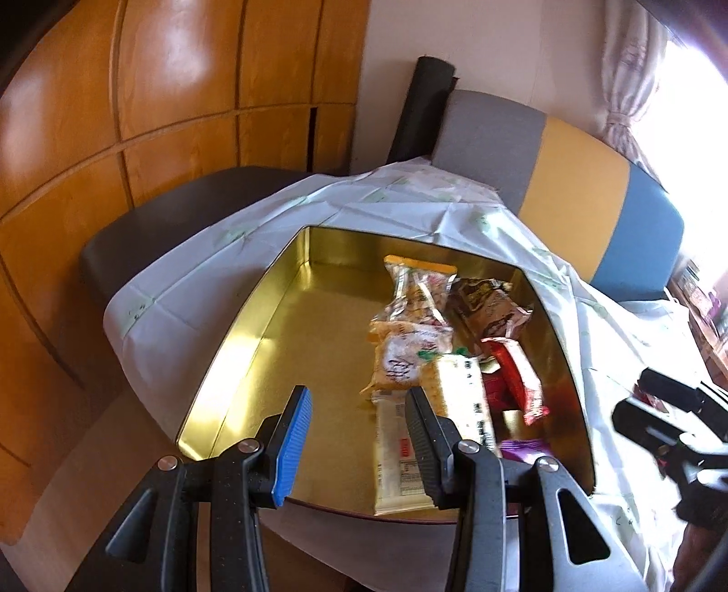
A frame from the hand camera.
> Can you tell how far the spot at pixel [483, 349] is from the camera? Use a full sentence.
The depth of the spot at pixel [483, 349] is 9.5 inches.
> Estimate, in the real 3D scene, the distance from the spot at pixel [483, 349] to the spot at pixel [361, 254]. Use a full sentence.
Between the spot at pixel [483, 349] and the spot at pixel [361, 254], the distance is 6.9 inches.
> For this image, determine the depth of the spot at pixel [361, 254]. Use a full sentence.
The spot at pixel [361, 254] lies at roughly 12.9 inches from the camera.
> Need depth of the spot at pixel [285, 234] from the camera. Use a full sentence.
The scene depth at the spot at pixel [285, 234] is 15.2 inches.
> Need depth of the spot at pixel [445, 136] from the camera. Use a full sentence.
The spot at pixel [445, 136] has a depth from the camera of 33.4 inches.
